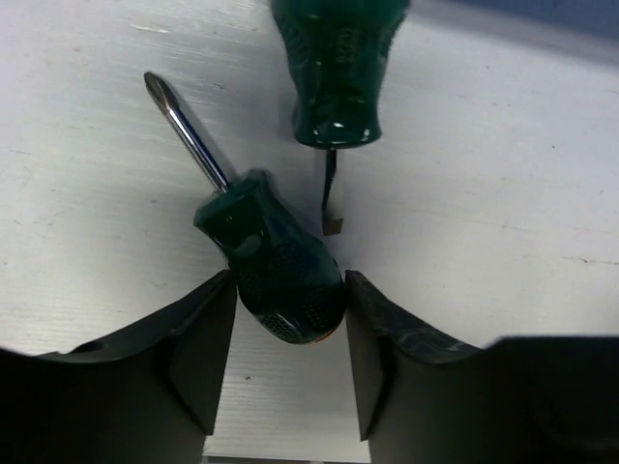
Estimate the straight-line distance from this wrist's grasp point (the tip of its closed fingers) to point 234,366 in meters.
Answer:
0.058

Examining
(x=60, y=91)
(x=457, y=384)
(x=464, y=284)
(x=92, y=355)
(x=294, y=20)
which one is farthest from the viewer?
(x=464, y=284)

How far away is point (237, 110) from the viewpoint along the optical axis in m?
0.118

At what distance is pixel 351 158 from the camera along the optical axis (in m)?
0.129

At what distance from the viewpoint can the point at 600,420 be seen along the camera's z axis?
0.029 metres

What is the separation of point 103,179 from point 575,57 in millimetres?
157

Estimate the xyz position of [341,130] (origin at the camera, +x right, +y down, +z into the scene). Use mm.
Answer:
(10, -27, 99)

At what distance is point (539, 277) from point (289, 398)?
0.129 m

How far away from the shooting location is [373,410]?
0.268 ft

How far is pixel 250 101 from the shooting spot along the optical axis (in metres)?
0.117

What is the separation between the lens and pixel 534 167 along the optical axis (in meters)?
0.135

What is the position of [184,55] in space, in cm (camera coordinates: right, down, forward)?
(-3.4, -5.2, 10.9)

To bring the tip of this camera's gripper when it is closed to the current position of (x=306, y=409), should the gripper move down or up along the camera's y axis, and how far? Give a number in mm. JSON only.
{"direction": "down", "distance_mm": 73}

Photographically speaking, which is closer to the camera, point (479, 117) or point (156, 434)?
point (156, 434)

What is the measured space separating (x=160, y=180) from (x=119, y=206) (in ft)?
0.060

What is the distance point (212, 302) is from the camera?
0.112 meters

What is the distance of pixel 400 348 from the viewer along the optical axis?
71 mm

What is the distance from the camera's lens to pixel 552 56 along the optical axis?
0.381ft

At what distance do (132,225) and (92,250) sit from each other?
0.020 metres

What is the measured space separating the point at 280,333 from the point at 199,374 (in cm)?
3.9

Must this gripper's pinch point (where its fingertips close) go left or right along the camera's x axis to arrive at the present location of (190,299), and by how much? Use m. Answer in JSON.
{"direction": "left", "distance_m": 0.027}

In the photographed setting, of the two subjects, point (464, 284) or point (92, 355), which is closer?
point (92, 355)

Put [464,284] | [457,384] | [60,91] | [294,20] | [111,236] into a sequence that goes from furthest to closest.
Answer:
[464,284]
[111,236]
[60,91]
[294,20]
[457,384]

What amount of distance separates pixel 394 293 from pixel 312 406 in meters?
0.080

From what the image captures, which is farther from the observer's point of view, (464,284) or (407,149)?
(464,284)

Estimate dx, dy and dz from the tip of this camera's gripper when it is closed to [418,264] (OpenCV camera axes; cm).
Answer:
(5.2, -0.5, 0.4)

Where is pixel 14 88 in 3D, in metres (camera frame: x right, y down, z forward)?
(-0.085, -0.043, 0.111)
